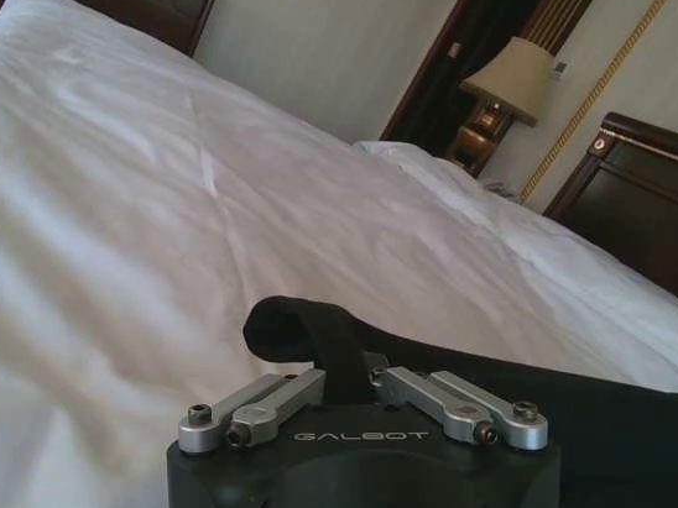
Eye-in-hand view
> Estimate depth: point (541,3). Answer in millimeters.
Approx. 2731 millimeters
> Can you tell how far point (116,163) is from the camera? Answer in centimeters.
Approx. 47.0 centimeters
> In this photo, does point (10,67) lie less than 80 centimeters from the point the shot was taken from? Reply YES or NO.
YES
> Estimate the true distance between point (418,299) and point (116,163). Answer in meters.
Approx. 0.355 meters
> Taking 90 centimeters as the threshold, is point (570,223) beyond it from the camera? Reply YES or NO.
YES
